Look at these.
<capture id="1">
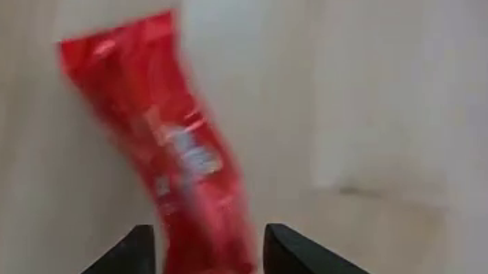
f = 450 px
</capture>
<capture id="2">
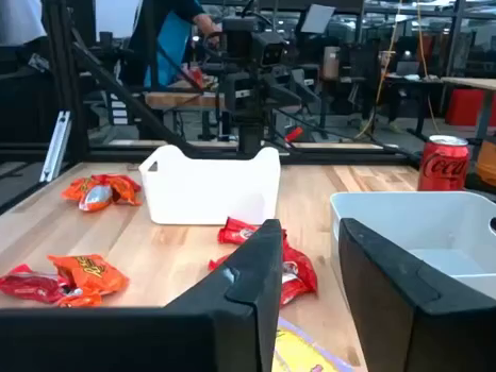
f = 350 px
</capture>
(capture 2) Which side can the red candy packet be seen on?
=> left
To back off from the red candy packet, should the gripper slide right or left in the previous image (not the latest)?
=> right
